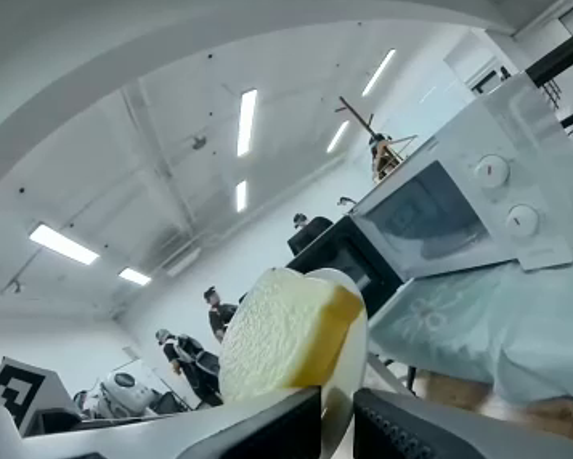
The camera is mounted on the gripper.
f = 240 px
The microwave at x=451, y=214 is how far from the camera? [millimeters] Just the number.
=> 352
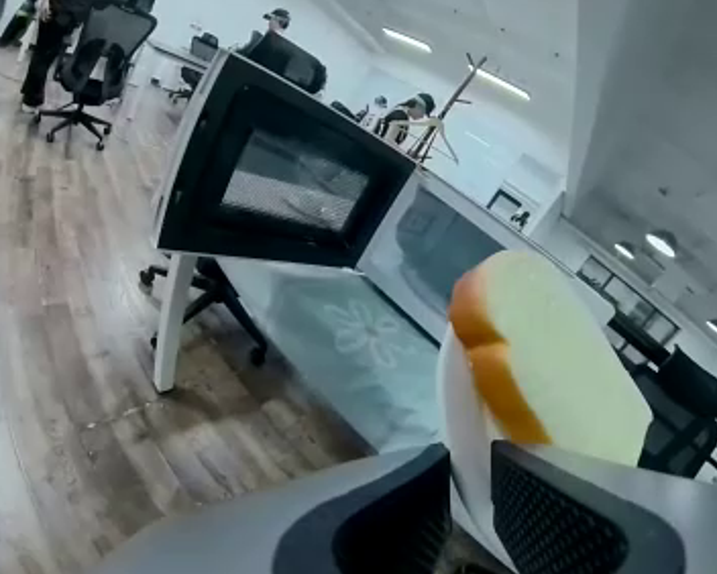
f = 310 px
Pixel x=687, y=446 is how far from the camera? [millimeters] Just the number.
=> 580
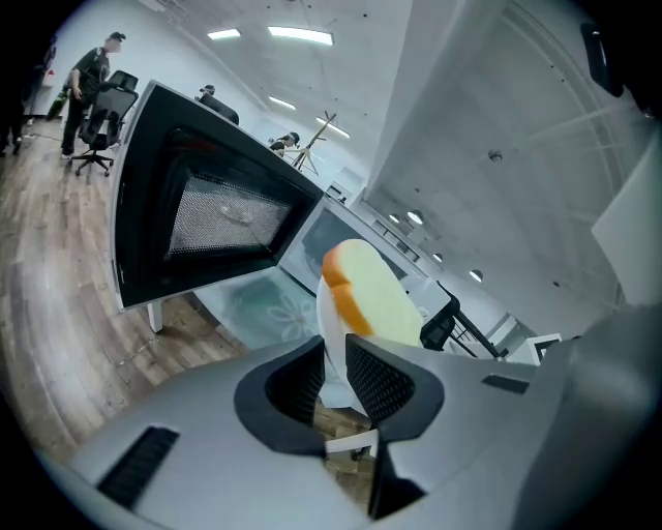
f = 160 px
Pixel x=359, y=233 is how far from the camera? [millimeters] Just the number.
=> 396
